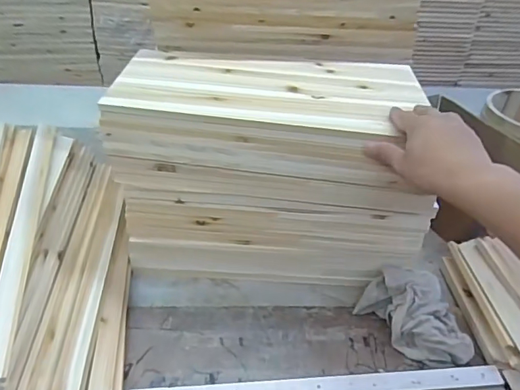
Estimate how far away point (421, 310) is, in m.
0.598
